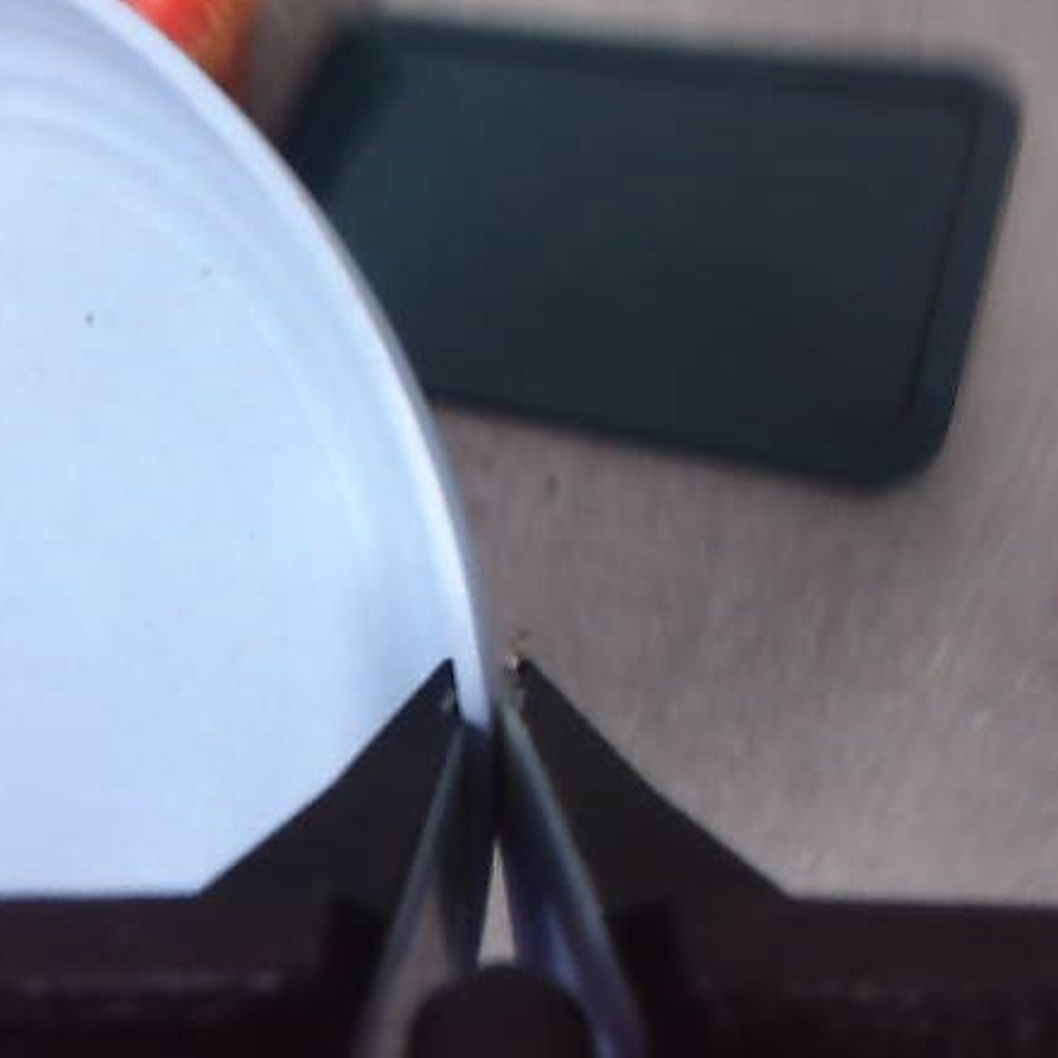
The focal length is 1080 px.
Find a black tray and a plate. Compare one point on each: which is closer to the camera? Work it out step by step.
Black tray: at (675, 248), depth ~ 38.5 cm
Plate: at (85, 543), depth ~ 17.5 cm
Comparison: 17.5 < 38.5
Answer: plate
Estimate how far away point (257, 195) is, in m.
0.139
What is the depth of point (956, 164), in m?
0.370
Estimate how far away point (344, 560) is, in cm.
15.4
